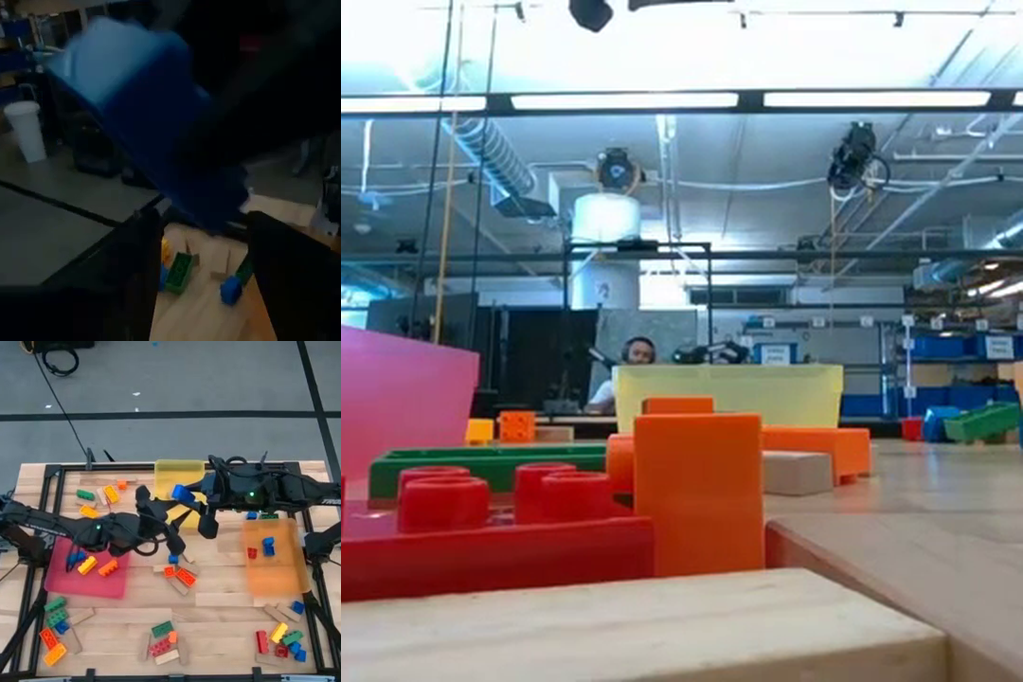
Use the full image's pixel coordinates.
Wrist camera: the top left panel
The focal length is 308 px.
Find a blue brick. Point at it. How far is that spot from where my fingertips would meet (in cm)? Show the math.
Where the fingertips would meet: pixel (209, 227), depth ≈ 11.0 cm
Blue brick: pixel (230, 291), depth ≈ 47.3 cm
Ahead = object depth - fingertip depth = 47.3 - 11.0 = 36.3 cm
Right of the fingertips ≈ 6.6 cm
Down from the fingertips ≈ 16.4 cm
Total distance = √(ahead² + right² + down²) = √(36.3² + 6.6² + 16.4²) = 40.4 cm
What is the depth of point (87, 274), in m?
0.062
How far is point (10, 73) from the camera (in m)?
3.836
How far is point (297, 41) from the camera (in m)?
0.068
